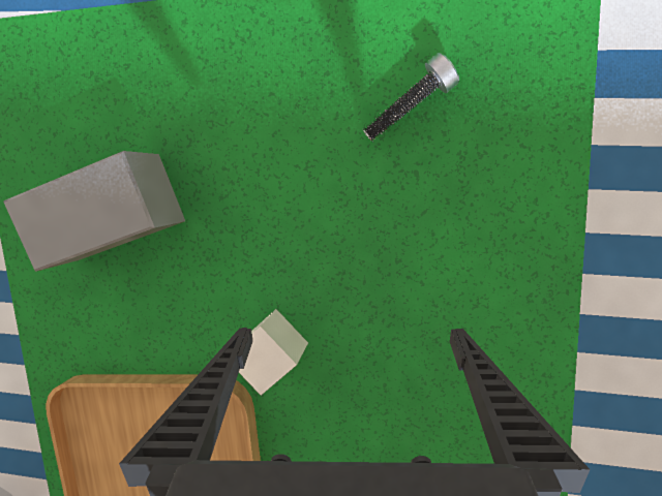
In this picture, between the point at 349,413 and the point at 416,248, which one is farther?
the point at 349,413

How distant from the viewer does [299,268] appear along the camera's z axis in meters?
0.247

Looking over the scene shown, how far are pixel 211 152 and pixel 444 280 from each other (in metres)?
0.161

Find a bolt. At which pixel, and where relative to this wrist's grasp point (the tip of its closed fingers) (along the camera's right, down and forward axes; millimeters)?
[434, 80], offset (46, -122, 44)

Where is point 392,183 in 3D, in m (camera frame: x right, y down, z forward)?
(0.036, -0.038, 0.229)

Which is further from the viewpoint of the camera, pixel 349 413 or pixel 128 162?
pixel 349 413

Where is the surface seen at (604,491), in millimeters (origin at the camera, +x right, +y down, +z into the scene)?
(170, 151, 241)

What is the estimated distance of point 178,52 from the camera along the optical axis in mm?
235

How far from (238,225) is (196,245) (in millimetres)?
32

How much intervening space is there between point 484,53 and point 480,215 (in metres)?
0.087

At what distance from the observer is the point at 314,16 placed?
21.9 cm

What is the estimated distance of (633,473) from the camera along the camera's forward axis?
236mm

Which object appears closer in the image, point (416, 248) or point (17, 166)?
point (416, 248)

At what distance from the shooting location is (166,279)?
26.3cm

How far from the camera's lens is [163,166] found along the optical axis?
250 millimetres

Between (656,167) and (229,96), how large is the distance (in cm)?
24.0

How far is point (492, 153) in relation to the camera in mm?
217

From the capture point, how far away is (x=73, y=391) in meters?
0.288

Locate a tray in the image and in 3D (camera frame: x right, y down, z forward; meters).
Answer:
[118,422], at (-0.152, 0.125, 0.286)

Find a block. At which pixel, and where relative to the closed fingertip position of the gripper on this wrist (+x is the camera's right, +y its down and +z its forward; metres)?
[94, 209], offset (-0.140, -0.057, 0.063)
